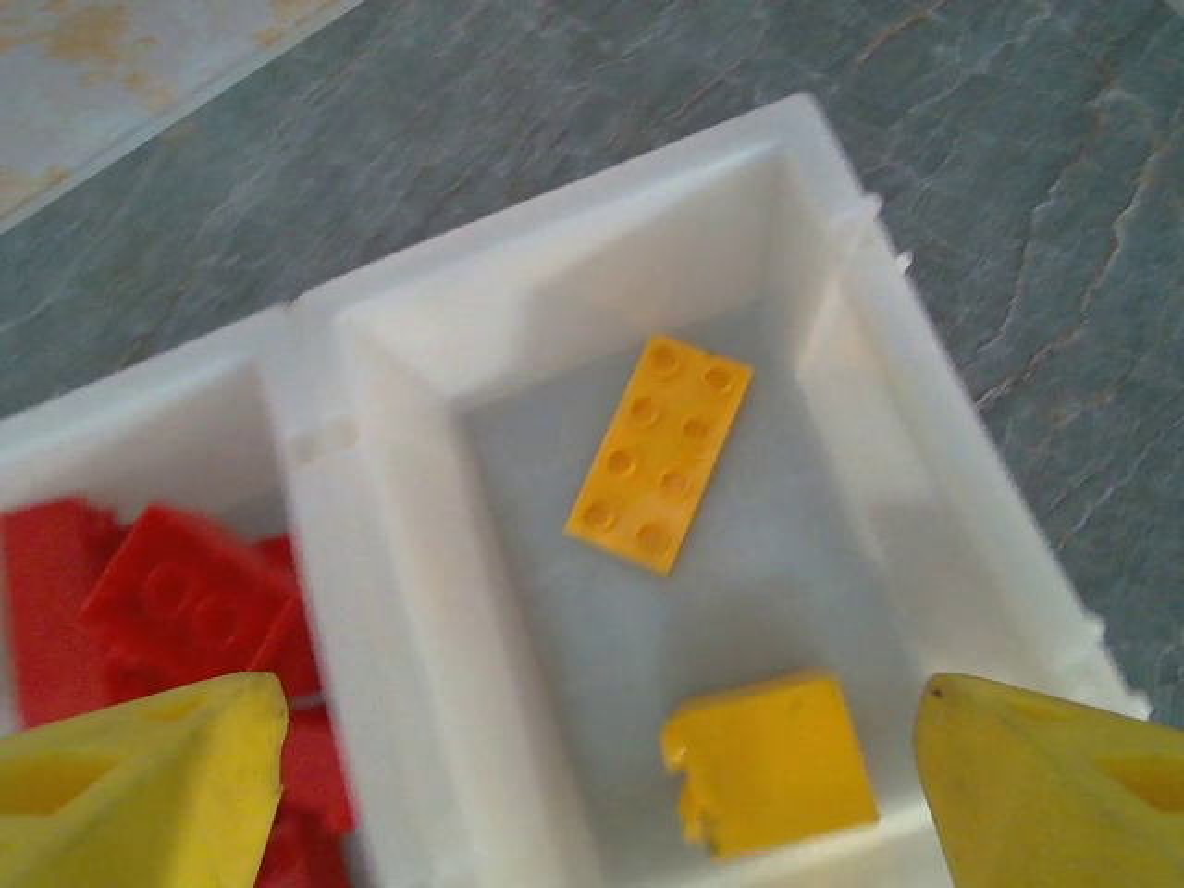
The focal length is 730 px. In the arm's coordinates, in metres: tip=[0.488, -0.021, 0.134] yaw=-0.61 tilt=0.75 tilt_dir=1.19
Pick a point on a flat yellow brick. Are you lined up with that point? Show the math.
Flat yellow brick: at (661, 452)
Where the gripper would land if lowered straight down: (682, 671)
Offset right in the picture ≈ -0.003 m
Offset up in the picture ≈ 0.060 m
Picture right, in the arm's axes = (cos(yaw), sin(yaw)) = (cos(-0.61), sin(-0.61)) = (0.820, -0.573)
Picture up, in the arm's axes = (-sin(yaw), cos(yaw)) = (0.573, 0.820)
Move = offset right * picture right + offset up * picture up = -0.003 * (0.820, -0.573) + 0.060 * (0.573, 0.820) = (0.032, 0.051) m
New position = tip + move = (0.488, -0.021) + (0.032, 0.051) = (0.520, 0.030) m
Distance to move = sqrt(0.032^2 + 0.051^2) = 0.060 m
Lined up (within 0.02 m)? 0.060 >= 0.02, so no
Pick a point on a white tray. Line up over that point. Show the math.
White tray: at (380, 555)
Where the gripper would land if lowered straight down: (682, 671)
Offset right in the picture ≈ -0.052 m
Offset up in the picture ≈ 0.025 m
Picture right, in the arm's axes = (cos(yaw), sin(yaw)) = (cos(-0.61), sin(-0.61)) = (0.820, -0.573)
Picture up, in the arm's axes = (-sin(yaw), cos(yaw)) = (0.573, 0.820)
Move = offset right * picture right + offset up * picture up = -0.052 * (0.820, -0.573) + 0.025 * (0.573, 0.820) = (-0.028, 0.050) m
New position = tip + move = (0.488, -0.021) + (-0.028, 0.050) = (0.460, 0.029) m
Distance to move = sqrt((-0.028)^2 + 0.050^2) = 0.057 m
Lined up before the move (within 0.02 m)? 0.057 >= 0.02, so no
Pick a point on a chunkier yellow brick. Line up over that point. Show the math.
Chunkier yellow brick: at (776, 763)
Where the gripper would land if lowered straight down: (682, 671)
Offset right in the picture ≈ 0.023 m
Offset up in the picture ≈ -0.018 m
Picture right, in the arm's axes = (cos(yaw), sin(yaw)) = (cos(-0.61), sin(-0.61)) = (0.820, -0.573)
Picture up, in the arm's axes = (-sin(yaw), cos(yaw)) = (0.573, 0.820)
Move = offset right * picture right + offset up * picture up = 0.023 * (0.820, -0.573) + (-0.018) * (0.573, 0.820) = (0.009, -0.028) m
New position = tip + move = (0.488, -0.021) + (0.009, -0.028) = (0.497, -0.049) m
Distance to move = sqrt(0.009^2 + (-0.028)^2) = 0.029 m
Lined up before the move (within 0.02 m)? 0.029 >= 0.02, so no
